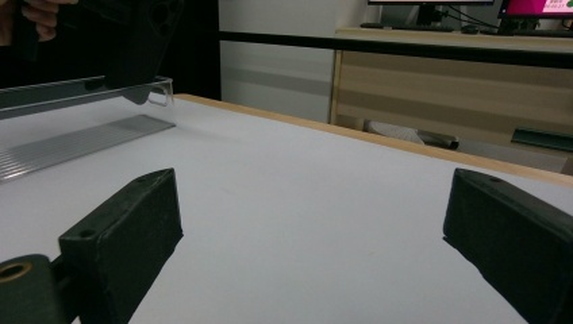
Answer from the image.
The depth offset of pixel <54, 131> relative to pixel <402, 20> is -5.2 feet.
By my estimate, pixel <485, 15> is 5.2 feet from the camera.
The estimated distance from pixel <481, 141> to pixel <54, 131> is 4.8 feet.
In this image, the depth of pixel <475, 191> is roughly 0.3 feet.
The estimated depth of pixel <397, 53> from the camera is 3.3 feet.
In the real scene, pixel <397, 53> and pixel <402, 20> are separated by 3.7 feet, point to point.
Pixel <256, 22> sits 5.2 feet from the camera.
